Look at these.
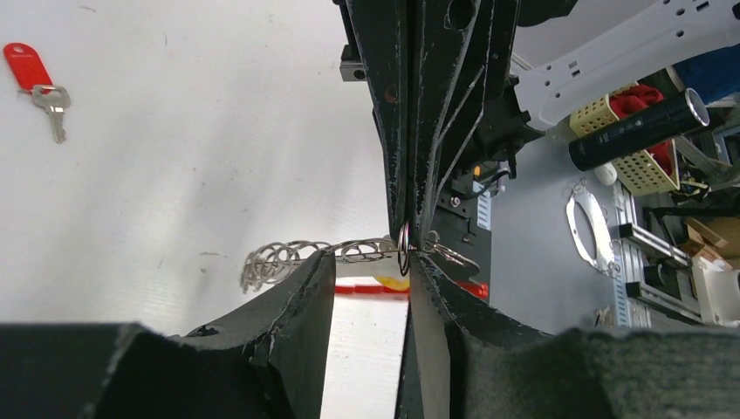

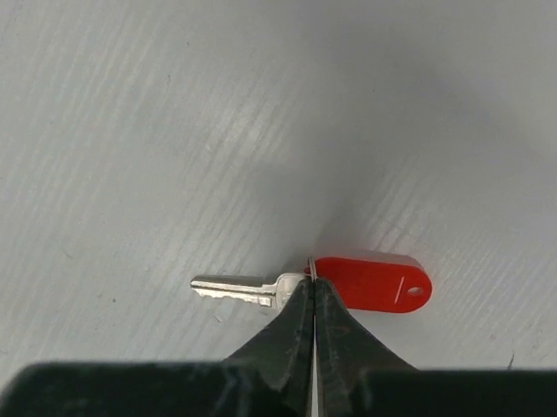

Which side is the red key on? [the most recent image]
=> right
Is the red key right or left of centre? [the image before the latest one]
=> left
